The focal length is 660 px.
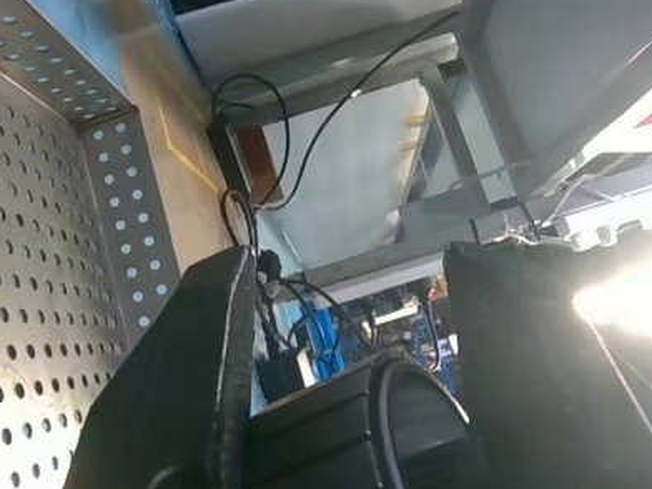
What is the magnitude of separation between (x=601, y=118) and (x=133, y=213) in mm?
530

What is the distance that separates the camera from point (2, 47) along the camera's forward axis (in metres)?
0.276

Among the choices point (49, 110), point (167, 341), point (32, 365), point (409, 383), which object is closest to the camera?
point (167, 341)

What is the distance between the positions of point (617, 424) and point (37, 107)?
33.3cm

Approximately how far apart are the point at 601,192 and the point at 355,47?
43.3 centimetres

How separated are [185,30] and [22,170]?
2.099 ft

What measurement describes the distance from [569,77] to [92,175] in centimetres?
56.9

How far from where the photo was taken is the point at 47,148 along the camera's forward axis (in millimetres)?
330

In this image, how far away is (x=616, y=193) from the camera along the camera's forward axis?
3.295 feet

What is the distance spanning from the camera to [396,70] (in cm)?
109.7

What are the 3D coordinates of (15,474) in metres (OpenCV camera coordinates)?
(-0.108, 0.081, 0.223)

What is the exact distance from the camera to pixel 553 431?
70 mm

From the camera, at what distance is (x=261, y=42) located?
0.943m

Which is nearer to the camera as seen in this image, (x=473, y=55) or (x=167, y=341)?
(x=167, y=341)

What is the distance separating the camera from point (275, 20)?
0.909m

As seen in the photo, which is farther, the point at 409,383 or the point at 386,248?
the point at 386,248

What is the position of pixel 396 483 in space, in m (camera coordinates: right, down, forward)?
(0.008, 0.028, 0.078)

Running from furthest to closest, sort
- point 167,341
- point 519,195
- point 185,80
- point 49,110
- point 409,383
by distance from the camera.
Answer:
point 519,195
point 185,80
point 49,110
point 409,383
point 167,341

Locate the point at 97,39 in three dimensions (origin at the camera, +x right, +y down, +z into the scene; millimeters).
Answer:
(-179, -161, 488)

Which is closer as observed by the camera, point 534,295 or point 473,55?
point 534,295

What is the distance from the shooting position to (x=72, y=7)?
1.451 ft

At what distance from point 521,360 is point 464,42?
1.004 m

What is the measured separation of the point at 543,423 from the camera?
71mm
